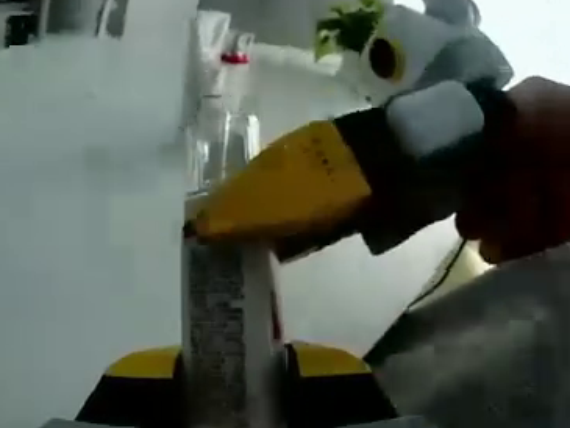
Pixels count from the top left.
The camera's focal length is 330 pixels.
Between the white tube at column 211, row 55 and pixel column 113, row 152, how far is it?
17.7 centimeters

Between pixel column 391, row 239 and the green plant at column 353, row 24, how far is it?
108.4 centimeters

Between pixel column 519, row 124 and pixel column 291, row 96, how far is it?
71.4 centimeters

